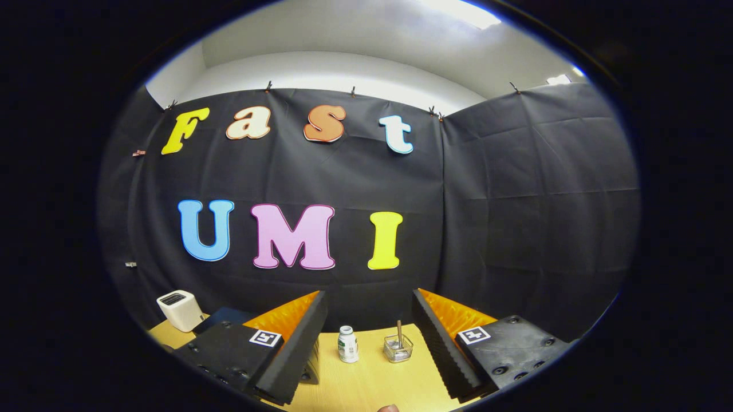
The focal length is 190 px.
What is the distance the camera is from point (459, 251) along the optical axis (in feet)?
3.089

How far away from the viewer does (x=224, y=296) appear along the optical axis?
60.0cm

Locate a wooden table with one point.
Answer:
(372, 383)

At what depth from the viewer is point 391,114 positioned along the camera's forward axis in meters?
1.022

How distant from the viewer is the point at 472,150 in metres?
0.958

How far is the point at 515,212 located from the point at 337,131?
99.9 cm

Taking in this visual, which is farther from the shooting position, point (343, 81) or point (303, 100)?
point (343, 81)

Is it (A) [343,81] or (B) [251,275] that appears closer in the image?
(B) [251,275]

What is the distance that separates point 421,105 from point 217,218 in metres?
1.581

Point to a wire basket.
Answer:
(397, 348)

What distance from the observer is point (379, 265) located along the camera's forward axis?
877 mm

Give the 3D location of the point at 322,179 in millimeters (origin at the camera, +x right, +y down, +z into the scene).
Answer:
(-227, -177, 829)

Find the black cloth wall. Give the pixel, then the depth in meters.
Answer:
(516, 229), 0.685 meters

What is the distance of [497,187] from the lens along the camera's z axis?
0.802 meters

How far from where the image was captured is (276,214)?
742mm

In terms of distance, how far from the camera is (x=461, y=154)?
1.023 metres

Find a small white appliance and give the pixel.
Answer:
(180, 309)

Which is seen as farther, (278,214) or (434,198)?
(434,198)

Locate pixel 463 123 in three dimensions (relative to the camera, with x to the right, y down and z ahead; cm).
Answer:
(61.9, -69.7, 101.5)

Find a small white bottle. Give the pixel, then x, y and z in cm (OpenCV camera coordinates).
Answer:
[347,344], at (-7.2, 45.8, 43.2)

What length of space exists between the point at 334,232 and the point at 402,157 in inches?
23.57

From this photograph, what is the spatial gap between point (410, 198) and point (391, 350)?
0.822 m
